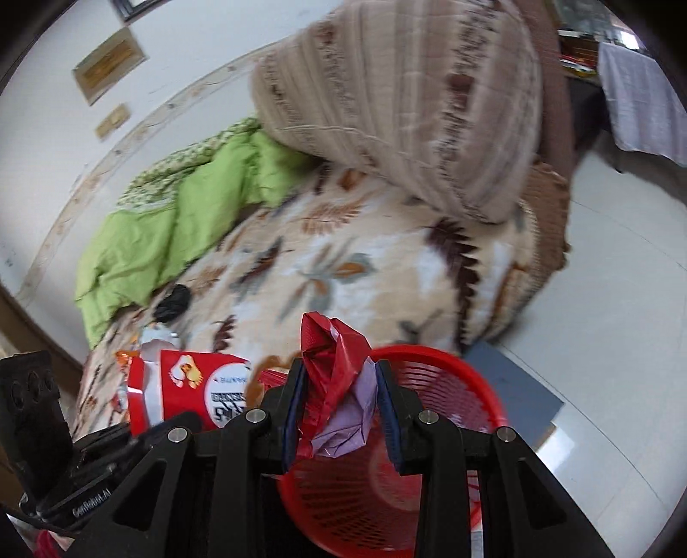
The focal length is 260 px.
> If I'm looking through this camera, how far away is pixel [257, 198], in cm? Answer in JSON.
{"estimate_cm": 79.7}
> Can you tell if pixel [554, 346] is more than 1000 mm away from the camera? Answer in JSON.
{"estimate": false}
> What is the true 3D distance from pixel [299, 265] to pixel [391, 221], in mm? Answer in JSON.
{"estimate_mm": 170}
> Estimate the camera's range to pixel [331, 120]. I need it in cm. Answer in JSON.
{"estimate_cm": 44.4}
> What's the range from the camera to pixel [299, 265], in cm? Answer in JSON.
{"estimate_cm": 44.2}
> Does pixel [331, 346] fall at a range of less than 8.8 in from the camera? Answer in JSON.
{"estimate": true}
